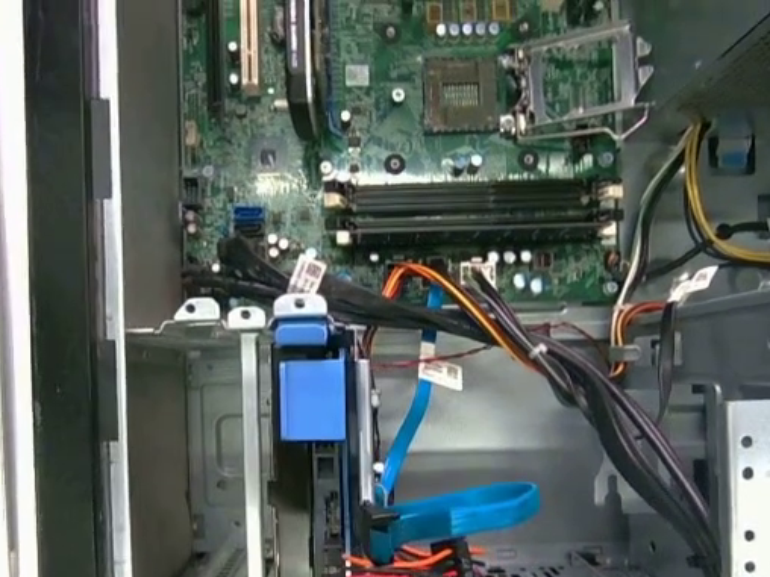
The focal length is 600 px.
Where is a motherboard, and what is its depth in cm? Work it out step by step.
Location: (356, 140)
Opposite edges: (182, 152), (617, 152)
Size in the image = 617 − 182 = 435 px
Real size ≈ 24.7 cm
Distance = focal length × real size ÷ size in the image = 600 × 24.7 ÷ 435 = 34.1 cm
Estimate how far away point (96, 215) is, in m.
0.188
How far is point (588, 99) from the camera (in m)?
0.336
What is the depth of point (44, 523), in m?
0.184
